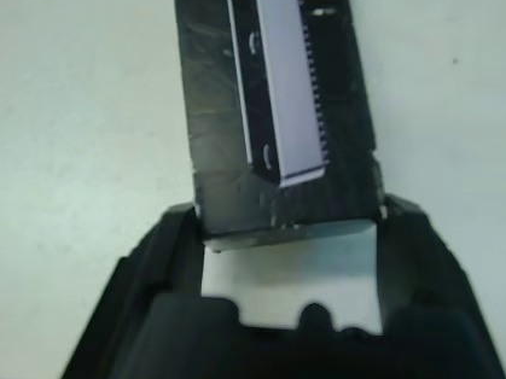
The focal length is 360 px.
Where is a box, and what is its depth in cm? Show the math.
Location: (285, 165)
Edges: (185, 98), (362, 81)
Apparent span = sqrt((362 - 185)**2 + (98 - 81)**2) = 178 px
Actual span ~ 5.5 cm
Depth = focal length * actual span / apparent span = 360 * 5.5 / 178 = 11.1 cm
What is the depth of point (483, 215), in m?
0.158
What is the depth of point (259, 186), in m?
0.105
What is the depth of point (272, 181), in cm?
10.6
